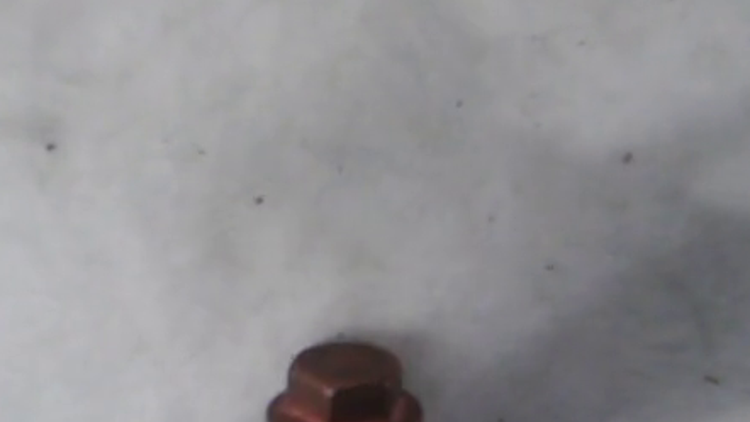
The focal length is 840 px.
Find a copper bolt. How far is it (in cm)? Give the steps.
Position in the image: (343, 405)
Edges: (274, 399), (416, 399)
Size in pixels = 416 - 274 = 142 px
Actual size: about 2.0 cm
Depth = focal length * actual size / size in pixels = 840 * 2.0 / 142 = 11.8 cm
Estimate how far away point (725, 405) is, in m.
0.129
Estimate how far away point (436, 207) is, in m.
0.121
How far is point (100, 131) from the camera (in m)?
0.117
